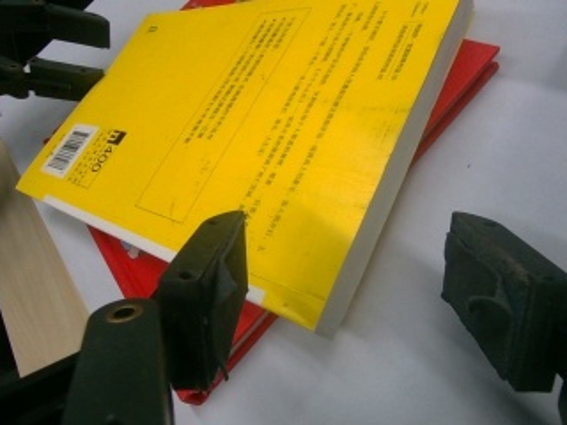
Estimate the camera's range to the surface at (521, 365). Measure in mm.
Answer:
Maybe 66 mm.
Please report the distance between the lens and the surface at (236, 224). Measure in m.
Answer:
It's about 0.092 m away.
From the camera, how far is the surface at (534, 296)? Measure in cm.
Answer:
It's roughly 6.1 cm from the lens.
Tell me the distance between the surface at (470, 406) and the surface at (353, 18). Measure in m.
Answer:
Close to 0.155 m.
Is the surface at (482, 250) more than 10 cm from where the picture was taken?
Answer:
Nope.
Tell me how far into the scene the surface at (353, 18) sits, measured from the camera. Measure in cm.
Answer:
Somewhere near 16.7 cm.
